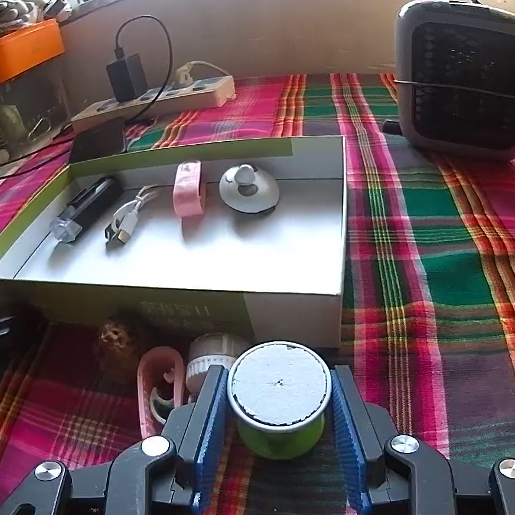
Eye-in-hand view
I need the plaid cloth at 514,302 at the flat grey lid at 279,408. Do I move it left or right in the picture?
Left.
In terms of distance from the camera, is the flat grey lid at 279,408 closer or farther than the plaid cloth at 514,302?
Closer.
Would the gripper, opening to 5.9 cm, be too small for the flat grey lid at 279,408?
No.
Going by the picture alone, is the flat grey lid at 279,408 up or down from the plaid cloth at 514,302? One word.
Down.
